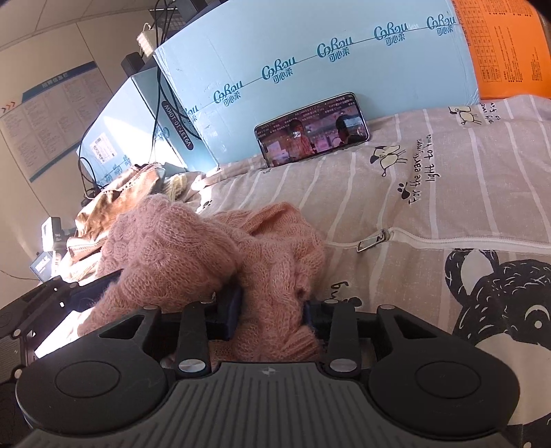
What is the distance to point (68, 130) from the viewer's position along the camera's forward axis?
1611mm

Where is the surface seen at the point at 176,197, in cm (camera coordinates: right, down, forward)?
(-16.6, -5.9, 45.0)

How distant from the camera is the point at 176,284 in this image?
10.7cm

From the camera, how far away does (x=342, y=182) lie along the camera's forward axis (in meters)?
0.245

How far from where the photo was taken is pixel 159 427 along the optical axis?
0.115ft

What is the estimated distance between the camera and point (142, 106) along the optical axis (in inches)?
16.17

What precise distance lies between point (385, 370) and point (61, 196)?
2.300 m

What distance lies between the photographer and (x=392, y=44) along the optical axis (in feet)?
0.826

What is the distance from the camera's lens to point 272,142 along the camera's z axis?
14.58 inches

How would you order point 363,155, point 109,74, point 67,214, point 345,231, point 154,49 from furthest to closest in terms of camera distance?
1. point 109,74
2. point 67,214
3. point 154,49
4. point 363,155
5. point 345,231

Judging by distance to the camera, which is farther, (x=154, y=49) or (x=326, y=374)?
(x=154, y=49)

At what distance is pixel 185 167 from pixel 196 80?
0.183 metres

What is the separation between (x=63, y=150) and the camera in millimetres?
1593

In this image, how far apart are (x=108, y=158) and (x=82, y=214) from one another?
0.619 ft

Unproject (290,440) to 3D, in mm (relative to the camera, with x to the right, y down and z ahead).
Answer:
(4, 38, 35)

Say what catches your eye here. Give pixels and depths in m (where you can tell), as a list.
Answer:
- printed notice board (51, 116)
- phone (311, 129): 0.344 m
- cartoon bear bedsheet (447, 192): 0.163 m

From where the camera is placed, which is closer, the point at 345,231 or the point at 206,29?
the point at 345,231

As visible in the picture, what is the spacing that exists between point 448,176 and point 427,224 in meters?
0.060
